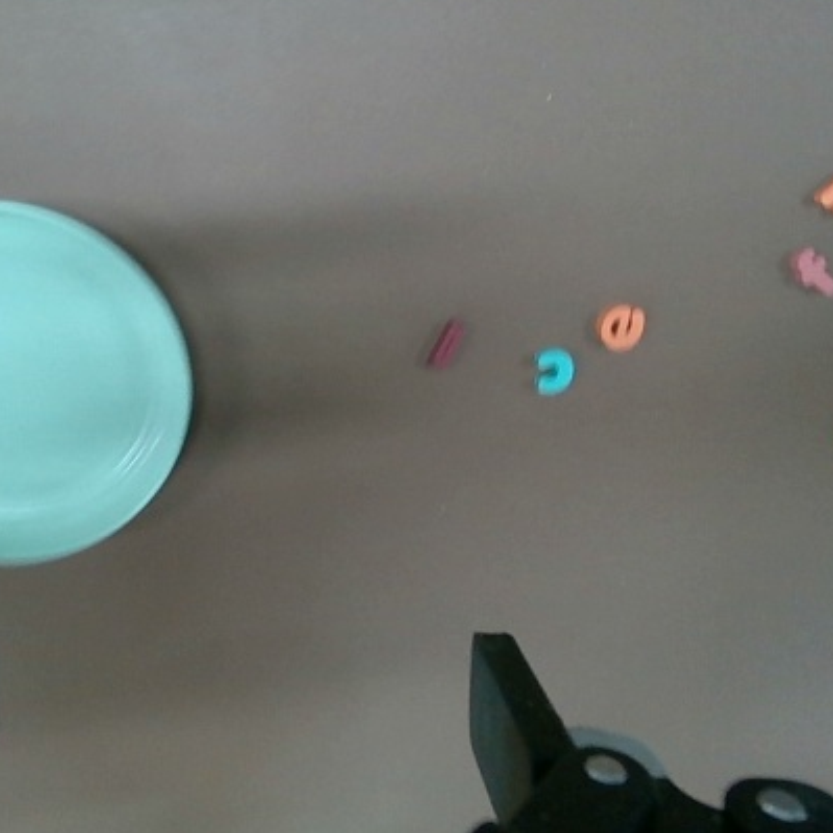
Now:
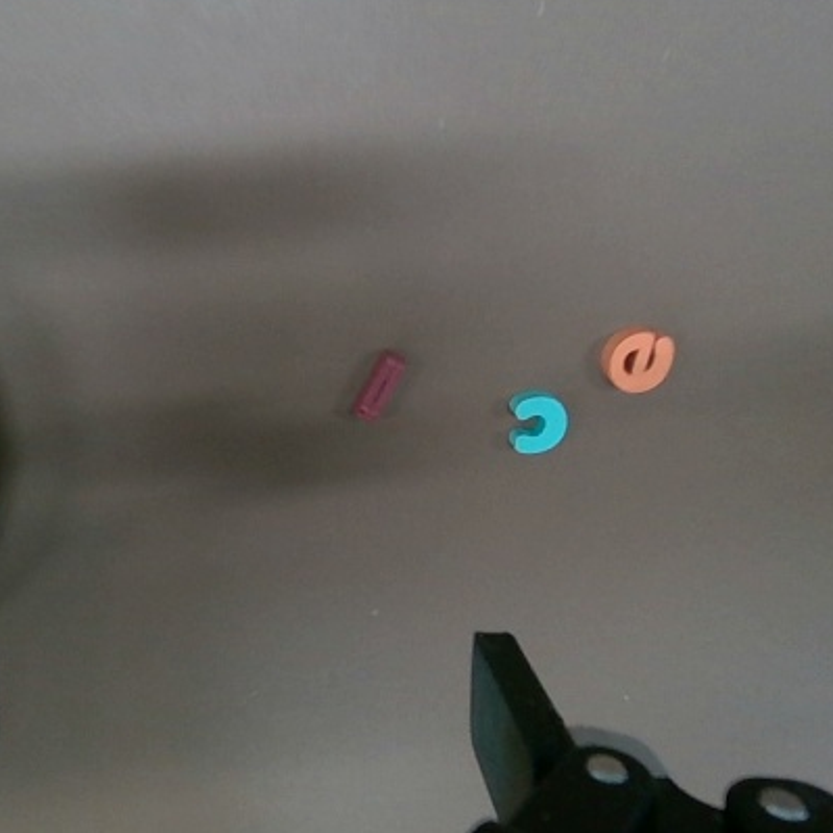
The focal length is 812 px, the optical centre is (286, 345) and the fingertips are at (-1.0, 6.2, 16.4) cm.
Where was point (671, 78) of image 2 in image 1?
[634, 139]
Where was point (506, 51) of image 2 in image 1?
[527, 125]
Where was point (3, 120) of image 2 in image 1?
[214, 174]
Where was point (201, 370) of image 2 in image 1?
[329, 335]
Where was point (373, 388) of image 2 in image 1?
[442, 347]
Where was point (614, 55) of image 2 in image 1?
[597, 126]
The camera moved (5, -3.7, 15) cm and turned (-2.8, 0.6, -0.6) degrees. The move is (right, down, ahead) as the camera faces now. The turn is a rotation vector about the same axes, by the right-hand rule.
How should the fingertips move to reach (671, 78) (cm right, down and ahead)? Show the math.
In image 1: (634, 139)
Lens distortion: small
Without the rotation = (634, 139) rotated by (2.8, -0.6, 0.6) degrees = (631, 101)
Parallax in x = 631 - 671 = -40 px
Pixels from centre = 631 - 286 = 345 px
Depth = (focal length * move right - pixels from centre * move ahead) / parallax = (812 * 5 - 345 * 15) / (-40) = (4060 - 5175) / (-40) = -1115 / (-40) = 27.9 cm
Right of the camera ≈ 13.4 cm
Down from the camera ≈ -9.3 cm
Offset = (right, down, depth) - fingertips = (13.4, -9.3, 27.9) - (-1.0, 6.2, 16.4) = (14.4, -15.5, 11.5) cm
Would closing now pinch that exact spot? no
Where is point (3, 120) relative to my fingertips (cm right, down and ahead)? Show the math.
In image 1: (214, 174)
Lens distortion: small
Without the rotation = (214, 174) rotated by (2.8, -0.6, 0.6) degrees = (207, 131)
Parallax in x = 207 - 3 = 204 px
Pixels from centre = 207 - 286 = -79 px
Depth = (focal length * move right - pixels from centre * move ahead) / parallax = (812 * 5 - (-79) * 15) / 204 = (4060 - (-1185)) / 204 = 5245 / 204 = 25.7 cm
Right of the camera = (x - centre x) * depth / focal length = (3 - 286) * 25.7 / 812 = -9.0 cm
Down from the camera = (y - centre y) * depth / focal length = (120 - 345) * 25.7 / 812 = -7.1 cm
Offset = (right, down, depth) - fingertips = (-9.0, -7.1, 25.7) - (-1.0, 6.2, 16.4) = (-8.0, -13.3, 9.3) cm
Would closing now pinch that exact spot? no
